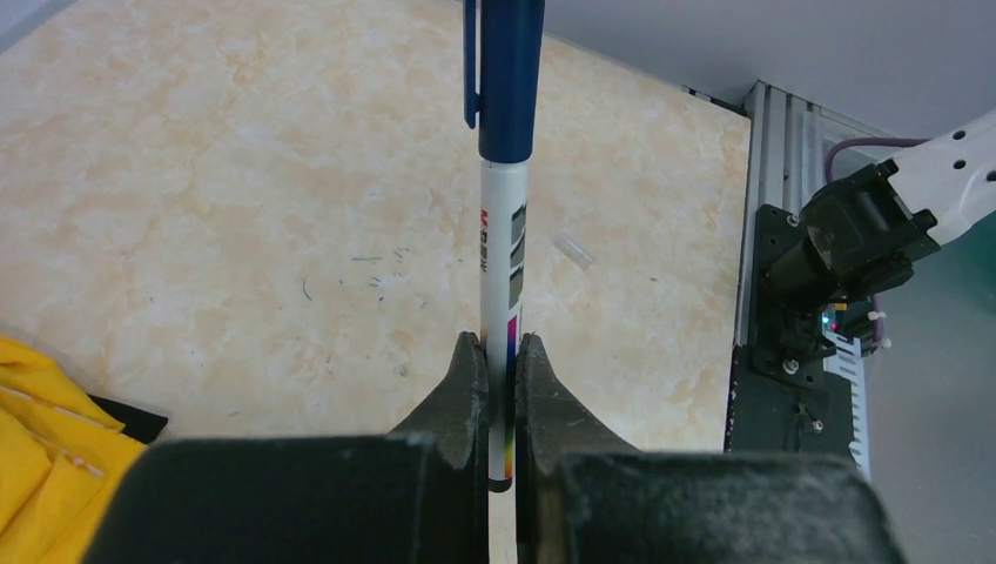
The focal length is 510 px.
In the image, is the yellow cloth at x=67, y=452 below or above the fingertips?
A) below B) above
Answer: A
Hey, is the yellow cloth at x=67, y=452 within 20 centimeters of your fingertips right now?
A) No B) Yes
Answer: A
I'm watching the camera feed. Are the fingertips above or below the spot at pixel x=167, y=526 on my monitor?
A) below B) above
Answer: B
